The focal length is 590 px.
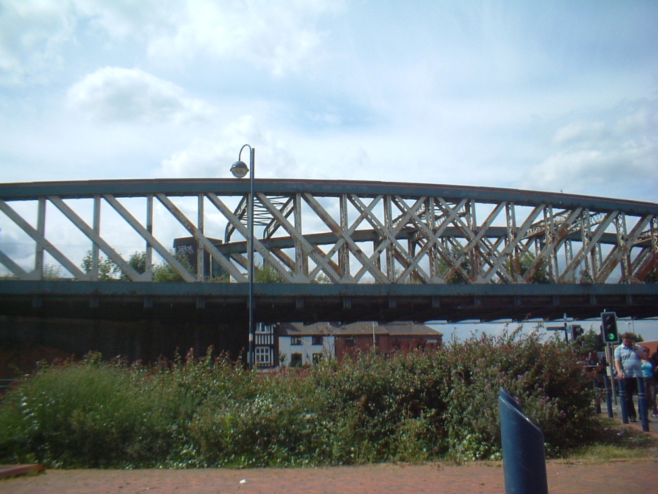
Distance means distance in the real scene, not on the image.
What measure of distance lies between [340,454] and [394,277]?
954 inches

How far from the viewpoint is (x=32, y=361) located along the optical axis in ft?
91.6

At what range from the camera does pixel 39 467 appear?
9008 millimetres

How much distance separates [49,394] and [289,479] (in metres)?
5.02

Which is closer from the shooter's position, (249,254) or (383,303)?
(249,254)

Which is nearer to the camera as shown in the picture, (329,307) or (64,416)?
(64,416)

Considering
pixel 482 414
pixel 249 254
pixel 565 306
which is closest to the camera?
pixel 482 414

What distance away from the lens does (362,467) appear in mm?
9305

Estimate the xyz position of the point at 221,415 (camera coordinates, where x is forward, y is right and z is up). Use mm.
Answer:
(10312, -1878, -2946)

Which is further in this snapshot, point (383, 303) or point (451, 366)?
point (383, 303)

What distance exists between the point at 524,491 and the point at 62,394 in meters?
8.64

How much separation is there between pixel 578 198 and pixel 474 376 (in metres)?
30.0

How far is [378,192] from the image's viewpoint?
3266 centimetres

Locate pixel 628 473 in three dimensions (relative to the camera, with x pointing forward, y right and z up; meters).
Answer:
(8.06, 4.09, -3.09)

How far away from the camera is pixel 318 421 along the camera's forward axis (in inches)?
412

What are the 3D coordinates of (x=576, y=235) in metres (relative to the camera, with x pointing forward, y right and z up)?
(45.34, 19.01, 0.88)

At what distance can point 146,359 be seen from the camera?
3259 cm

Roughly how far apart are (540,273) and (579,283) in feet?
37.7

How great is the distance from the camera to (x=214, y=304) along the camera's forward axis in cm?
3020

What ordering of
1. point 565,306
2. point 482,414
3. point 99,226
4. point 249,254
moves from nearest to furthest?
1. point 482,414
2. point 249,254
3. point 99,226
4. point 565,306

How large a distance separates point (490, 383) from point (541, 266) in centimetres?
3051

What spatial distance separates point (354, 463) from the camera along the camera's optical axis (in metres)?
9.71

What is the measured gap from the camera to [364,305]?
105 ft
